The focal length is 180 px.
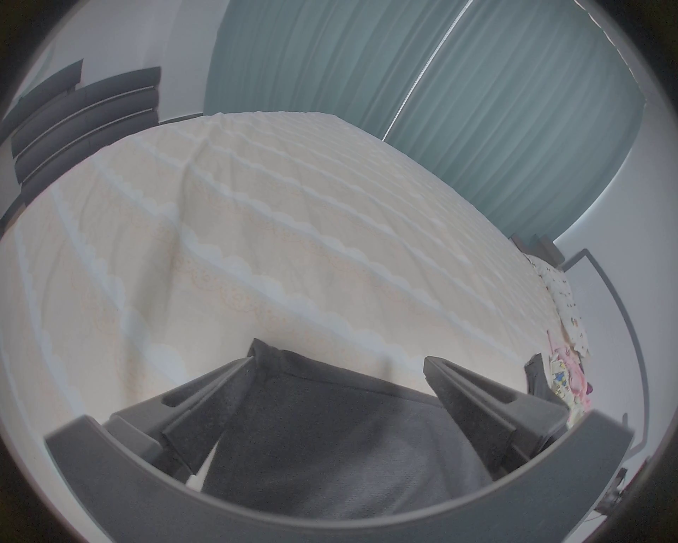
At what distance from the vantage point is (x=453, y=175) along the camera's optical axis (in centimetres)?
106.7

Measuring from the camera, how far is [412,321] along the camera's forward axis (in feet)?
0.540

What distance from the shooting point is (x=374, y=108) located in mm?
931

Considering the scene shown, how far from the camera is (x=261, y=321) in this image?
0.369 ft

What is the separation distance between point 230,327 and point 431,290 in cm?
20.7

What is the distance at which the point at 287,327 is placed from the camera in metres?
0.117

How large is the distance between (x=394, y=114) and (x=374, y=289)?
4.314 ft

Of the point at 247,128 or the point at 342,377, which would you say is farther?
the point at 247,128

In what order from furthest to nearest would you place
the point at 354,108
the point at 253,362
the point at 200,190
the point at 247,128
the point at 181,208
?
the point at 354,108
the point at 247,128
the point at 200,190
the point at 181,208
the point at 253,362

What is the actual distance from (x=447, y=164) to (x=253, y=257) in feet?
4.625

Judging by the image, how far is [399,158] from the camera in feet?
2.169

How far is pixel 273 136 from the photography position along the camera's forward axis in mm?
309

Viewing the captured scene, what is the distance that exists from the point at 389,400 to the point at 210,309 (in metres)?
0.132

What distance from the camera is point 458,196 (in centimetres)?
80.1

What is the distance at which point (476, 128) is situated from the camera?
793 mm

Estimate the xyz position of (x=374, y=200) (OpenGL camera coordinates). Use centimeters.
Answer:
(5.9, 11.5, -28.4)

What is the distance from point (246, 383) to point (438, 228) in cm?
38.6

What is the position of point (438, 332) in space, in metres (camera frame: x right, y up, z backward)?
(0.105, -0.063, -0.171)

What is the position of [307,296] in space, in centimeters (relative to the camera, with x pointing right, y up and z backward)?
(-2.3, -1.9, -13.6)

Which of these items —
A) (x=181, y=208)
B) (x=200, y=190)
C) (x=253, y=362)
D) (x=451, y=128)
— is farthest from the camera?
(x=451, y=128)

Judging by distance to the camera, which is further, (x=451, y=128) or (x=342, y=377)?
(x=451, y=128)

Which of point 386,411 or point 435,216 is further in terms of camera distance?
point 435,216

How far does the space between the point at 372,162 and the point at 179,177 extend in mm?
424
